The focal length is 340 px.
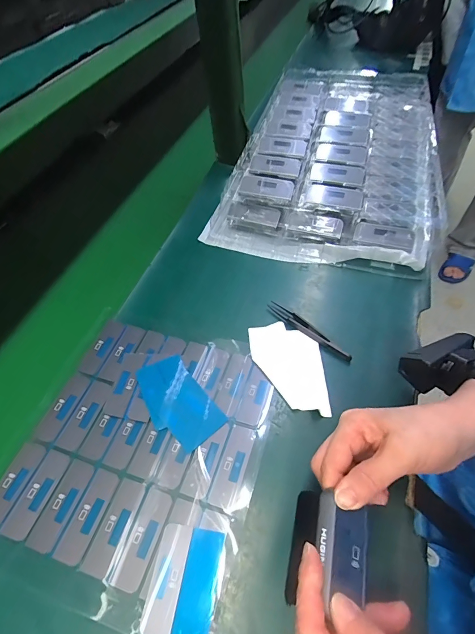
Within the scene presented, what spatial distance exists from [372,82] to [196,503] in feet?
2.767

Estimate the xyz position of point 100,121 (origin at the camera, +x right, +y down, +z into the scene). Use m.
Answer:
(-0.309, -0.440, 0.772)

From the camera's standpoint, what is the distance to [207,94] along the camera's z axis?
0.543 meters

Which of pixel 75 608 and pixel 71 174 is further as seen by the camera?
pixel 71 174

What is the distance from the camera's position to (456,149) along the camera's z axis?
120.9 centimetres

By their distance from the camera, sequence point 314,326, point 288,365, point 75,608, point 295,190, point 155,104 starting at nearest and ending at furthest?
point 75,608
point 314,326
point 288,365
point 295,190
point 155,104

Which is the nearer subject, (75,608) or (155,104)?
(75,608)

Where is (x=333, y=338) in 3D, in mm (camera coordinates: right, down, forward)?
(106, 24, 380)

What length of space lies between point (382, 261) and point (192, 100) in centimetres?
41.2

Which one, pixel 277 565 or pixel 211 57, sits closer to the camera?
pixel 277 565

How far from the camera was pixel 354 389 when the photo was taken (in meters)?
0.354

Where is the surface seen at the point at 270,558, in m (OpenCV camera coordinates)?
(0.026, 0.190, 0.270)

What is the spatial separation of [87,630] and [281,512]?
16.4cm

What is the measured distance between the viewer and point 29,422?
34.4 cm

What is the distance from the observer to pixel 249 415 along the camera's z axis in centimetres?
33.8

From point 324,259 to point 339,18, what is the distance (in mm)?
980

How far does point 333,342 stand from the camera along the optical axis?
0.374 metres

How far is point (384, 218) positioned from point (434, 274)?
3.422ft

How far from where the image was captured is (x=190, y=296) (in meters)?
0.435

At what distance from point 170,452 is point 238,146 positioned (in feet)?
1.658

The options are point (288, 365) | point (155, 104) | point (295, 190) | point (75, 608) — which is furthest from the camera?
point (155, 104)

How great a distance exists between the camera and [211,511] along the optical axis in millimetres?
290

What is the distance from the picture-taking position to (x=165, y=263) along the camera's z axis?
47.2 centimetres
